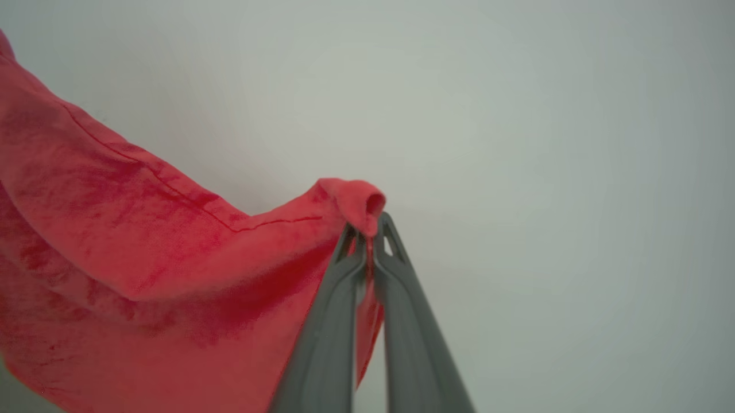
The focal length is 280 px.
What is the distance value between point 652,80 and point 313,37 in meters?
0.369

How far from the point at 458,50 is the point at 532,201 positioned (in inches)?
7.58

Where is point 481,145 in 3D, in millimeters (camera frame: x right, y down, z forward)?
(135, -66, 328)

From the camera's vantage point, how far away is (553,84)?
11.49 inches

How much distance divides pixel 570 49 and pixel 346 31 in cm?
24.0

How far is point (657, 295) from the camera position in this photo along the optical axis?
32.9 centimetres

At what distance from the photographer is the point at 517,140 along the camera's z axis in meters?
0.315

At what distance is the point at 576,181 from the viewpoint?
1.022 feet

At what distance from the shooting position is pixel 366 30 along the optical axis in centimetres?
32.3

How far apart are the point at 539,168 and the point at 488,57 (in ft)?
0.444

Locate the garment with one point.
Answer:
(144, 252)

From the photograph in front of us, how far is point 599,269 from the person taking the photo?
0.335 m

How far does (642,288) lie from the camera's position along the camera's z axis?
330 mm

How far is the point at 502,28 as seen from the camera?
0.947ft

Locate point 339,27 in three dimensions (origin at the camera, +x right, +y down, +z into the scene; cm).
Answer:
(-3.1, -20.5, 32.8)
